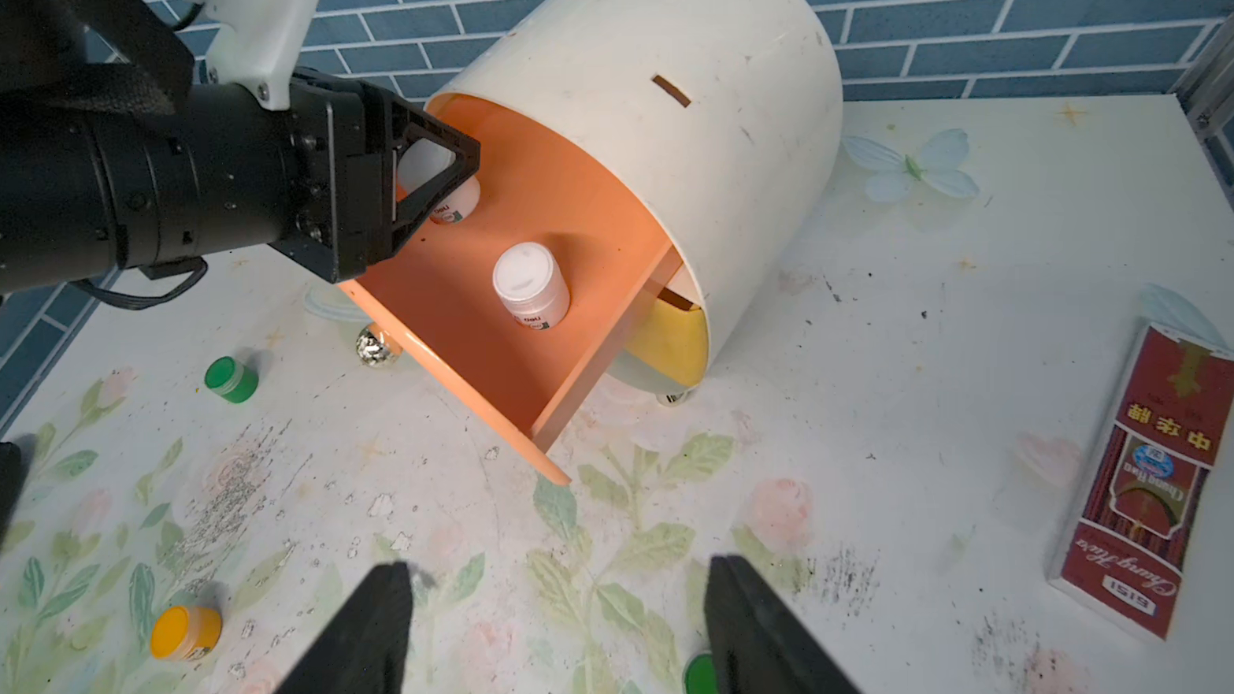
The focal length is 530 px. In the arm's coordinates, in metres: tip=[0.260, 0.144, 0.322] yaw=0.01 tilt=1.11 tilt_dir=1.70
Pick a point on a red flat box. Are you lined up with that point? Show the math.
Red flat box: pixel (1142, 482)
Spot straight below the gripper: (663, 667)
Gap right in the image ≈ 0.307 m
Gap up in the image ≈ 0.088 m
Image right, in the arm's axes = (cos(yaw), sin(yaw)) = (cos(0.01), sin(0.01)) = (1.000, 0.010)
Image up, in the arm's axes = (-sin(yaw), cos(yaw)) = (-0.010, 1.000)
Move = gap right × image right + gap up × image up = 0.307 × (1.000, 0.010) + 0.088 × (-0.010, 1.000) = (0.306, 0.091) m
Target = tip + move = (0.260, 0.144) + (0.306, 0.091) = (0.566, 0.235) m
Length of the move = √(0.306² + 0.091²) = 0.319 m
Lined up (within 0.02 m)? 0.319 ≥ 0.02, so no
